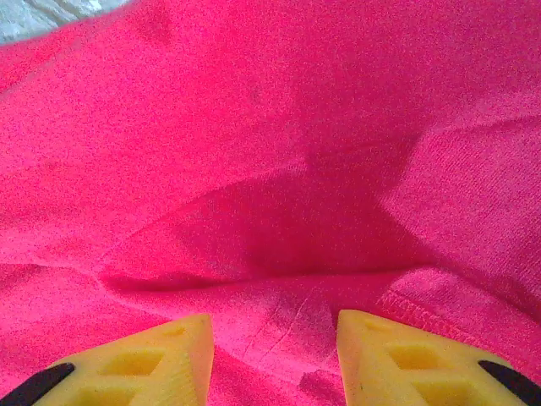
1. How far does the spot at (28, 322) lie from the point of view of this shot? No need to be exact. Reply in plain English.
The depth is 0.18 m.
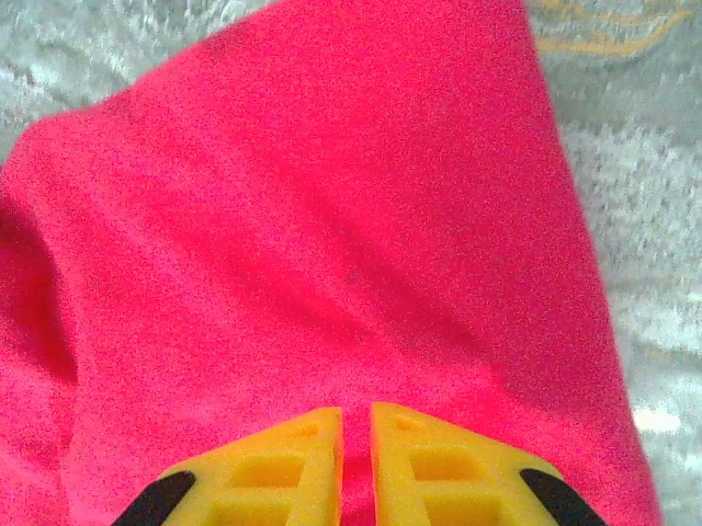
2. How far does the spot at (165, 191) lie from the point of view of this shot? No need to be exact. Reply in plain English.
The depth is 0.14 m.
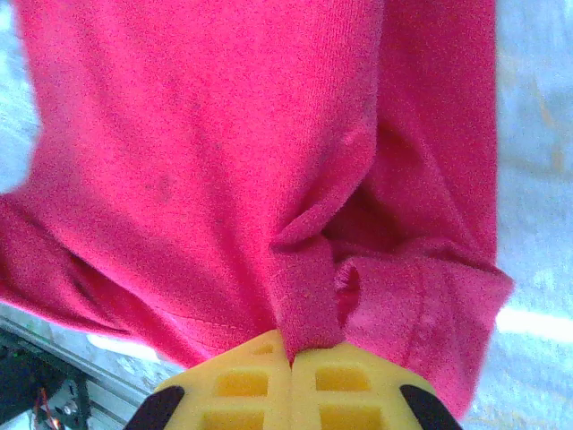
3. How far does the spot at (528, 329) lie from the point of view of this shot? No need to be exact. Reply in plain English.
The depth is 0.14 m.
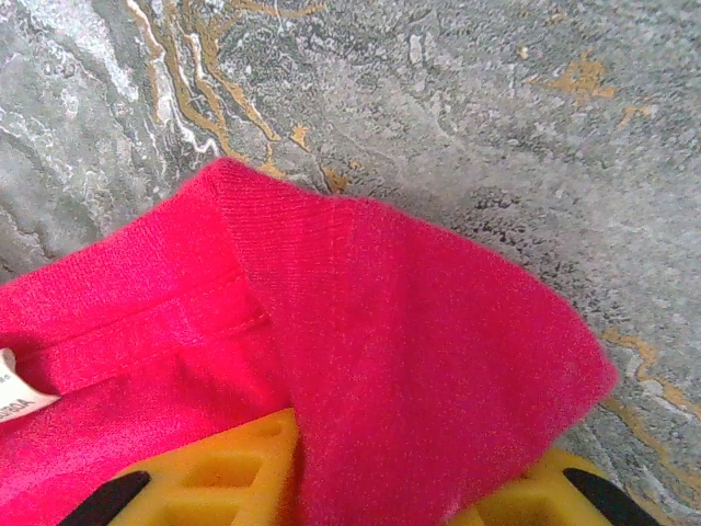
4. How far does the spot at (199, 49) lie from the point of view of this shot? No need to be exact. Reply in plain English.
The depth is 0.09 m.
